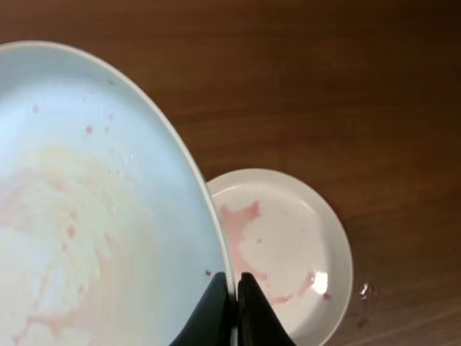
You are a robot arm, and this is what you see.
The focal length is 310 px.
The white plate at column 286, row 239 within 10 cm of the fingers' ends? Format: JSON Answer: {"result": false}
